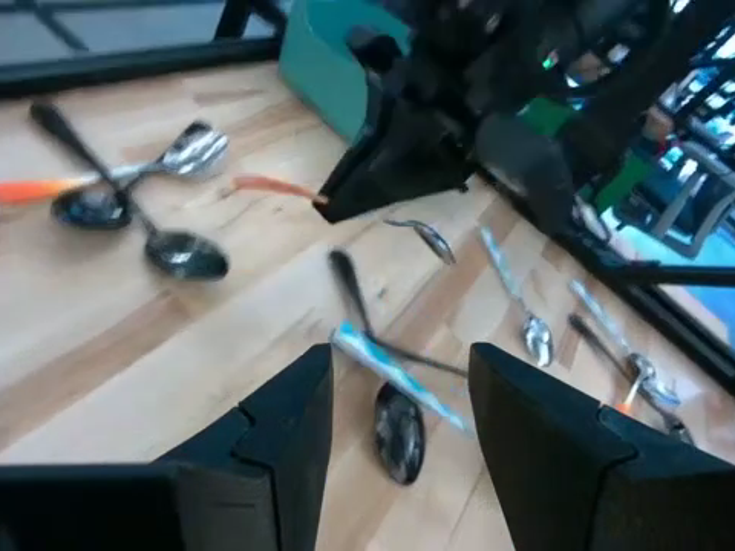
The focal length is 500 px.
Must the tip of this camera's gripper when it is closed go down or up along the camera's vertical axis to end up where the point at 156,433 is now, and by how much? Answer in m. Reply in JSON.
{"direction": "down", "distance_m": 0.068}

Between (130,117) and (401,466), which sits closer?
(401,466)

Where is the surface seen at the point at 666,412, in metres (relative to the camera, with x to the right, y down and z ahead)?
(0.319, 0.146, 0.530)

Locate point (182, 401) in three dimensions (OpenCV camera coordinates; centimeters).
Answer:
(-10.9, 7.5, 28.9)

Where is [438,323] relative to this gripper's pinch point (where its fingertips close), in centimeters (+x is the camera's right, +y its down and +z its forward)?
(5.6, 2.3, 33.8)

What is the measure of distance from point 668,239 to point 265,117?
210.6 centimetres

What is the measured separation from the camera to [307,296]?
390 millimetres

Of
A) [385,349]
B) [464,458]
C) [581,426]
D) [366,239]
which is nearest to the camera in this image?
[581,426]

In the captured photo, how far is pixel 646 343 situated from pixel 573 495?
64.1 cm

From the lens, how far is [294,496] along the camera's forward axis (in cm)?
6.7

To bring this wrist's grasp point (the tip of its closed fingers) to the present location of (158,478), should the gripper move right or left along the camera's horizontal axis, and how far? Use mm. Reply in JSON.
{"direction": "left", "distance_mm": 23}

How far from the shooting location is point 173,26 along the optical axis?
2128mm

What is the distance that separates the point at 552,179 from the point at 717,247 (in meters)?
4.071

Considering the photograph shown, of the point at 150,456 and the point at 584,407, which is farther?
the point at 150,456

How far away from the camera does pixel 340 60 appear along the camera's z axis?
515 mm

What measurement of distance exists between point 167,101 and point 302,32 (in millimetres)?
170

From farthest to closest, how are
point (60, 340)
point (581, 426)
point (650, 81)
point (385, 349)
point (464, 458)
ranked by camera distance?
1. point (650, 81)
2. point (385, 349)
3. point (464, 458)
4. point (60, 340)
5. point (581, 426)

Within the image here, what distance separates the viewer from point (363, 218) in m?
0.490

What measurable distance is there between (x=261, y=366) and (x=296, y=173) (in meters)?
0.220

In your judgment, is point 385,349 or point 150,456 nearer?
point 150,456

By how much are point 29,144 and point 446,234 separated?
1.268ft

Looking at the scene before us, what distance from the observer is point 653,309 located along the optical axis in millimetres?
652

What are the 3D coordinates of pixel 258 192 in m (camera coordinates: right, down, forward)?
(-0.097, -0.074, 0.438)

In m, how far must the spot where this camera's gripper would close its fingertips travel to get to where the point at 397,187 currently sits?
0.172

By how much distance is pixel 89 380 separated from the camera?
27.0 cm

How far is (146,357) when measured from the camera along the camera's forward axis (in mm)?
295

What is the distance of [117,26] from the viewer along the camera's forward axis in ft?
6.321
